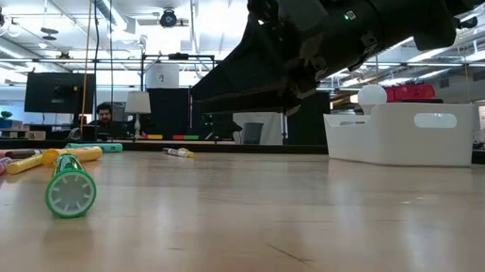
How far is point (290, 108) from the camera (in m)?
0.310
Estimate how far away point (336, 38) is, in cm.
23.7
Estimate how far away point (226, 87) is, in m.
0.241
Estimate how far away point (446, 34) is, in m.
0.243
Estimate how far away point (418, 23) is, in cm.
23.9
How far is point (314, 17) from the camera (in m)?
0.174
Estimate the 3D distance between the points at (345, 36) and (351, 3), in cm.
2.8
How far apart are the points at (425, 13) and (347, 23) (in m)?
0.060
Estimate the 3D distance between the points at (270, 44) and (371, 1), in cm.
9.2
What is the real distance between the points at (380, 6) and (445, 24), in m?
0.058
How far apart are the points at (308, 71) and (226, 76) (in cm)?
6.8
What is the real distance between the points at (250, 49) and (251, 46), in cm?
0.3
